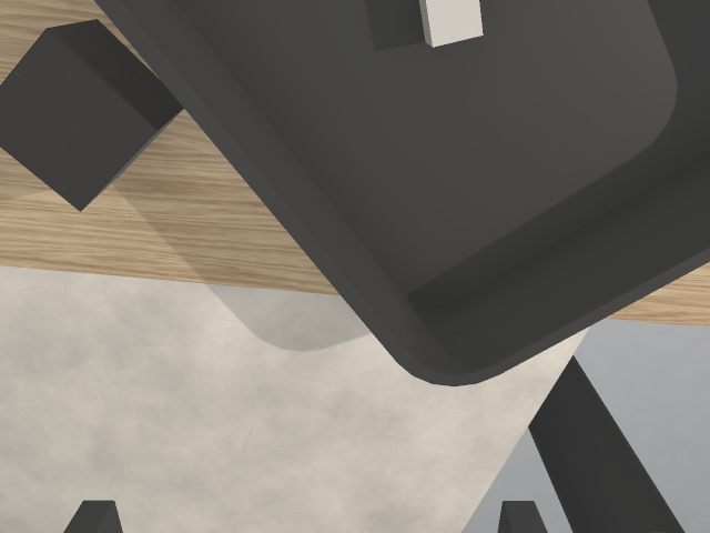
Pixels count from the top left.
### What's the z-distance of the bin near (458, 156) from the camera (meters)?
~0.328 m

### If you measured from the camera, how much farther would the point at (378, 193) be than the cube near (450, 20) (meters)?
~0.066 m

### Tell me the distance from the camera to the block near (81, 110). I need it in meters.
~0.254 m

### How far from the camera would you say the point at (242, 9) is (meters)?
~0.288 m

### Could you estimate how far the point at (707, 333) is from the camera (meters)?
~1.164 m

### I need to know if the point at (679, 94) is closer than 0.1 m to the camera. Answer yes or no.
no

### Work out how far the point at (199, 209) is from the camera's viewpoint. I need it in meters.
~0.341 m

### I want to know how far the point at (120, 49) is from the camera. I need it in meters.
~0.288 m

